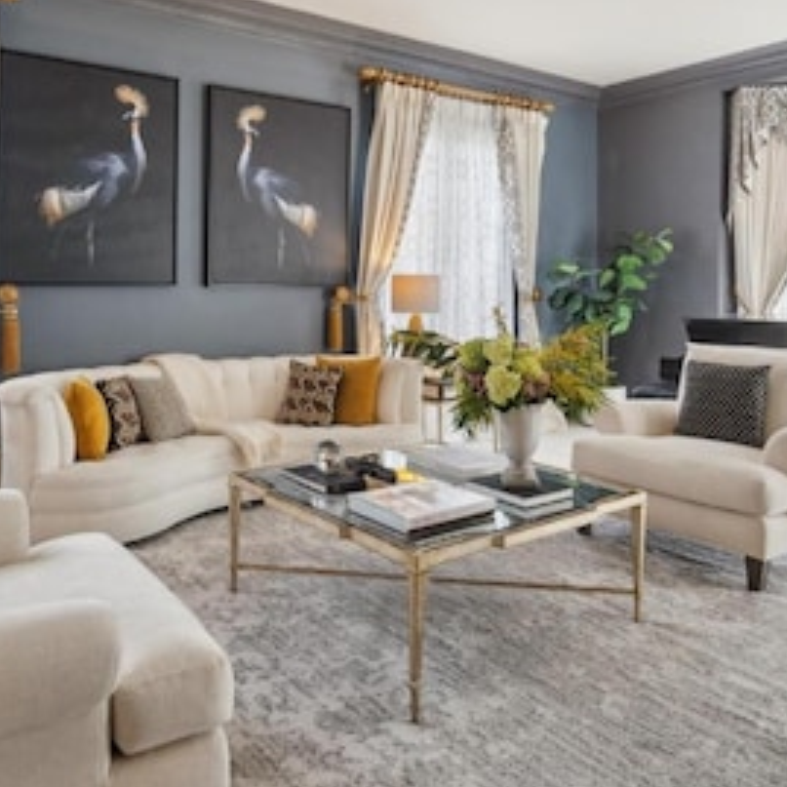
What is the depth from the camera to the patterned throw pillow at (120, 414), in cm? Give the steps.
Edges: (114, 376), (128, 447)
Actual size across the line of sight: about 36.7 cm
Size in pixels = sqrt((128 - 114)^2 + (447 - 376)^2) = 72 px
Focal length: about 780 px
Depth = focal length * actual size / size in pixels = 780 * 36.7 / 72 = 397.6 cm
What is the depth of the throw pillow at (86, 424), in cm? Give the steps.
Edges: (79, 377), (97, 460)
Actual size across the line of sight: about 40.2 cm
Size in pixels = sqrt((97 - 79)^2 + (460 - 377)^2) = 85 px
Depth = focal length * actual size / size in pixels = 780 * 40.2 / 85 = 368.9 cm
